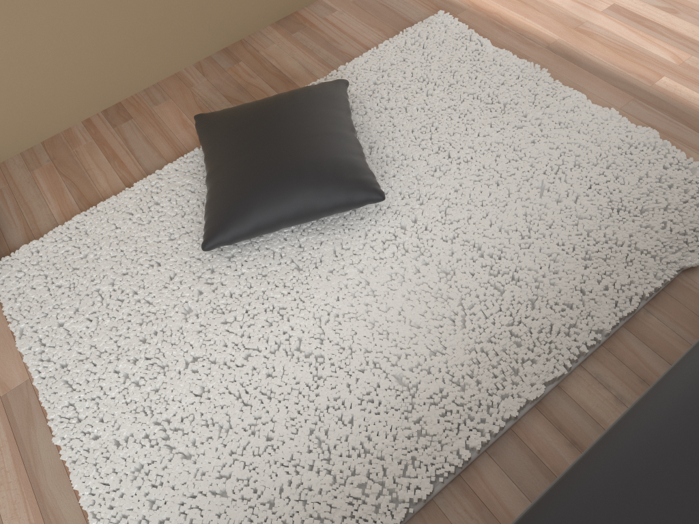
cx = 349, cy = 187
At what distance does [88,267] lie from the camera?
191 cm

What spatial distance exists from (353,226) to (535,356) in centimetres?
66

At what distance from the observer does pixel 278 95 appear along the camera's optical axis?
2.09 metres

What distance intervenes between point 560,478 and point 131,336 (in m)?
1.23

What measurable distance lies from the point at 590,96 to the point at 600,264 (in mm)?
755

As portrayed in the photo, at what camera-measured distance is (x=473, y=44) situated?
7.93 ft

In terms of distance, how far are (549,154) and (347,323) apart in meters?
0.89

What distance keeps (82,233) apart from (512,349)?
1.41m

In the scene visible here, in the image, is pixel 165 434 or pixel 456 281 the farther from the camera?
pixel 456 281

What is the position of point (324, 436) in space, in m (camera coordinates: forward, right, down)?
(1.49, -0.06, 0.62)

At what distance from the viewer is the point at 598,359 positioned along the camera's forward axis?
61.7 inches

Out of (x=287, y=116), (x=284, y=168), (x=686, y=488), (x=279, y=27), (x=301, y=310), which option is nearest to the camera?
(x=686, y=488)

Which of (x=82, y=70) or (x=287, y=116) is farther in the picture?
(x=82, y=70)

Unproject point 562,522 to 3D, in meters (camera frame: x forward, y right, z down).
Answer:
(0.93, 0.33, 0.52)

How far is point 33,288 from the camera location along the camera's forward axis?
6.24 feet

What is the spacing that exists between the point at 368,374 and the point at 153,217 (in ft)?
3.05

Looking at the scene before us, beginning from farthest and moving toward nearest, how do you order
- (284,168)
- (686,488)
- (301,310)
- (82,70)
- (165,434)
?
(82,70) → (284,168) → (301,310) → (165,434) → (686,488)

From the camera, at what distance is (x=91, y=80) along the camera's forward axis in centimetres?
236

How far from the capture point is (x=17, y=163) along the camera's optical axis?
2.32m

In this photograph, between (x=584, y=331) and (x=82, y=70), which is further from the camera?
(x=82, y=70)

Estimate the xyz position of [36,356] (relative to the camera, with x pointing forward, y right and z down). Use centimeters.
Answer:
(172, -90, 48)

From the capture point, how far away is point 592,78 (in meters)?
2.26

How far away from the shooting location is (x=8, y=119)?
2250 millimetres
